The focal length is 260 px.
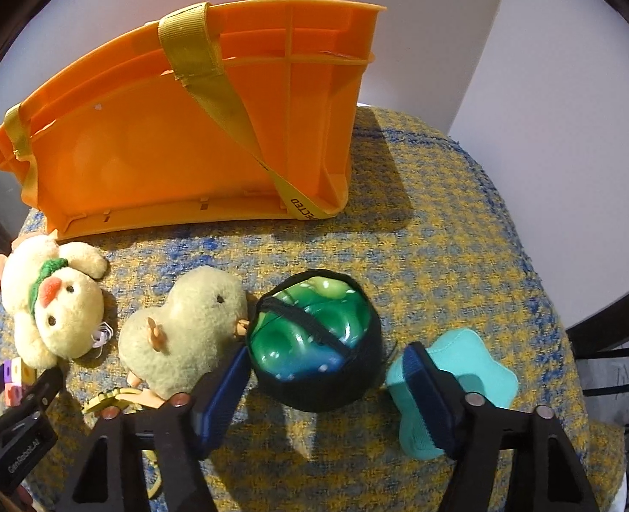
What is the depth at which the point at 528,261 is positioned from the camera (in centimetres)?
18.9

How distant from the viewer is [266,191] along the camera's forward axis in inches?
6.81

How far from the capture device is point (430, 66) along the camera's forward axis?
0.279 metres

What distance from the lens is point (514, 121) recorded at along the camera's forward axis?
0.199 metres

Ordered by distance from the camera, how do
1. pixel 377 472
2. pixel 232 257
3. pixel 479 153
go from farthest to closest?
pixel 479 153
pixel 232 257
pixel 377 472

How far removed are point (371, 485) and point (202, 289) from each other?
0.140 meters

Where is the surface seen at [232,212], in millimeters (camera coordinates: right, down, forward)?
(-55, -30, 168)

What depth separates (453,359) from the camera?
12.1 cm

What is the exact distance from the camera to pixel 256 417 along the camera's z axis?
11.9 cm

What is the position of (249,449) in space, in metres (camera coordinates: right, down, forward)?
(-0.037, 0.103, 0.109)

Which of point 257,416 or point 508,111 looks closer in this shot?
point 257,416

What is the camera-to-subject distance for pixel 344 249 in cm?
17.5

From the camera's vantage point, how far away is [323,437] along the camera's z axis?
115mm

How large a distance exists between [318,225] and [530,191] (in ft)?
0.747

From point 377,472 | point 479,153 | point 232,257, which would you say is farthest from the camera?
point 479,153

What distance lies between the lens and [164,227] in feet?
0.570

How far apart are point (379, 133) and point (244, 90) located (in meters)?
0.192

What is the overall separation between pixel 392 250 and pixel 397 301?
38 millimetres

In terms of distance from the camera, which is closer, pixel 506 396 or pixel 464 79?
pixel 506 396

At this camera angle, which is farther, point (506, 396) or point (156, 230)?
point (156, 230)

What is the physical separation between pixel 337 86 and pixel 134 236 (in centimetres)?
17.5

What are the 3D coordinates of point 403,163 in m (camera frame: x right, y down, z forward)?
(0.084, -0.090, 0.231)

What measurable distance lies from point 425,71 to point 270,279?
369 millimetres
